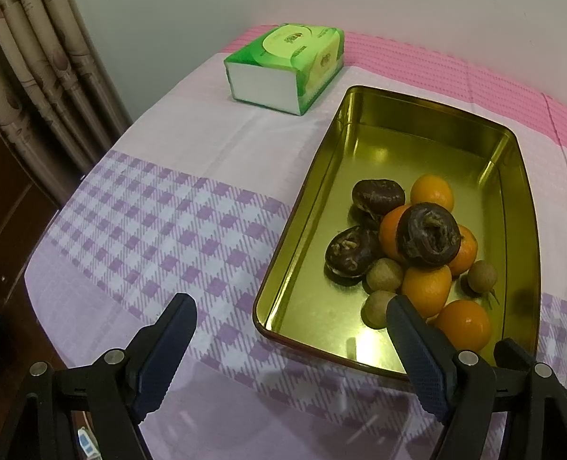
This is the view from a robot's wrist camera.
Tell me the distance from the camera to the spot at <308, 228>.
(A) 136 mm
(B) 225 mm
(B)
Tell me the distance from the camera to the spot at <334, 308>.
(A) 196 mm
(B) 430 mm
(A)
Tell me the distance from the camera to the spot at <91, 261>.
(A) 236 mm
(B) 162 mm
(A)
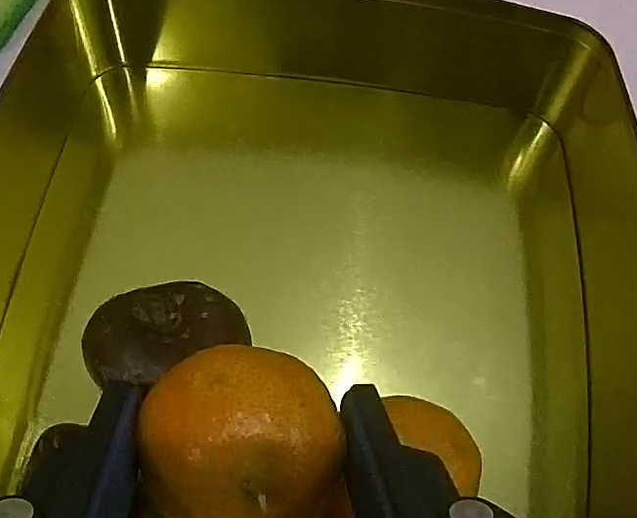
Tell me the distance from the camera to the spot at <176, 493>.
(A) 98 mm
(B) 45 mm
(A)
Tell me the distance from the camera to the spot at <257, 476>.
(A) 98 mm
(B) 211 mm
(A)
Tell me the distance from the camera to the spot at <88, 503>.
(A) 37 mm
(B) 76 mm
(C) 153 mm
(B)
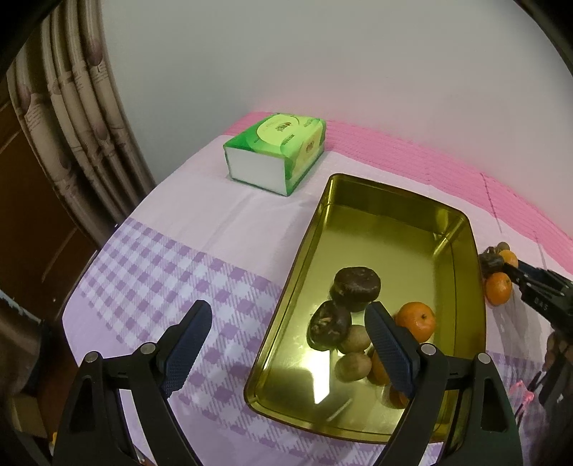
Tell me the distance from the camera to the spot at <416, 228>.
(A) 127 mm
(B) 469 mm
(C) 244 mm
(C)
Tell me the distance from the camera to the spot at <427, 205>.
(A) 215 mm
(B) 131 mm
(A)
Tell me the distance from the camera to the spot at <180, 347>.
(A) 175 mm
(B) 47 mm
(C) 113 mm
(D) 72 mm
(D)
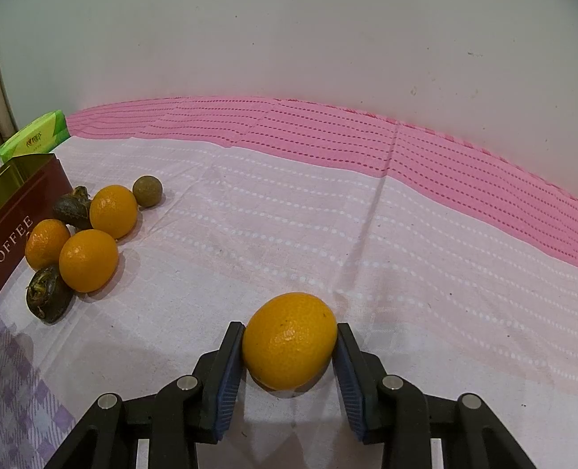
Tell me the distance from the camera to the spot at <140, 282>.
(A) 144 mm
(B) 68 mm
(C) 307 mm
(A)
Tell me the distance from the camera to the spot at <167, 326>.
(A) 125 mm
(B) 209 mm
(C) 75 mm
(A)
Tell me the distance from the camera to the spot at <99, 155>.
(A) 272 mm
(B) 501 mm
(A)
